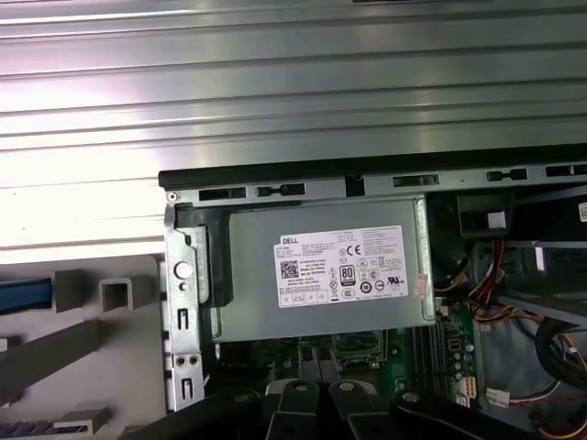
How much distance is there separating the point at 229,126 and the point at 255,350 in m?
0.230

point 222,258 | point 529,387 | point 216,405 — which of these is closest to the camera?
point 216,405

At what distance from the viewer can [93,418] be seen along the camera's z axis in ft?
1.106

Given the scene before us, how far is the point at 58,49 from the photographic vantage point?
15.03 inches

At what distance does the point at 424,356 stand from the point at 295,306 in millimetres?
201

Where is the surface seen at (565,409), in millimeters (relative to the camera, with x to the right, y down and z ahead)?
(277, 188, 366)

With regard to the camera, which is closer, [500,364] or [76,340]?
[76,340]

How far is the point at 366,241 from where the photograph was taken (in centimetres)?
21.7

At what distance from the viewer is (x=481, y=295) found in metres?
0.320

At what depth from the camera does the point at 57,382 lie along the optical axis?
1.174 feet

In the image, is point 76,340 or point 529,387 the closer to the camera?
point 76,340

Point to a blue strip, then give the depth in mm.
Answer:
(18, 293), 289 mm

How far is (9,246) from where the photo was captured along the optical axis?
1.216 feet

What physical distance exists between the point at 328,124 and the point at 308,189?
7.77 inches

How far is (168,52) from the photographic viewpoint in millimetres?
384

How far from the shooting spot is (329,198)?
0.211 metres

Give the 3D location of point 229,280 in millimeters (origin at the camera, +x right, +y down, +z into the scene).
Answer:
(-37, 33, 212)

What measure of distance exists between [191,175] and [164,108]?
214 mm
